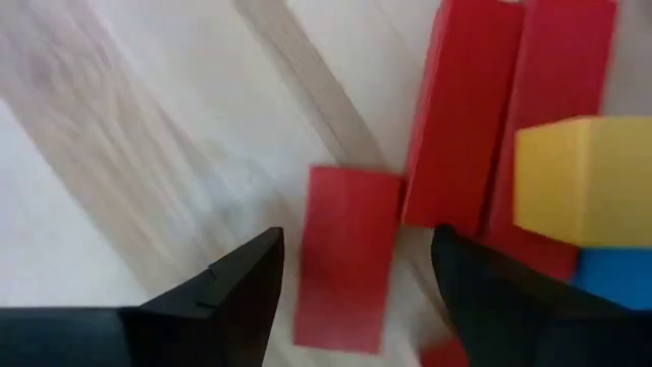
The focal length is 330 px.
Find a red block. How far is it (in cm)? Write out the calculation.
Pixel: (344, 254)
Edges: (301, 253), (390, 264)
Span in pixels = sqrt((390 - 301)**2 + (264 - 253)**2) = 90 px
Real span ~ 2.7 cm
Depth = focal length * real span / span in pixels = 330 * 2.7 / 90 = 9.9 cm
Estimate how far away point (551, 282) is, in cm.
6.8
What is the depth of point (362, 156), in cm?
11.0
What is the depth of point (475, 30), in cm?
9.4
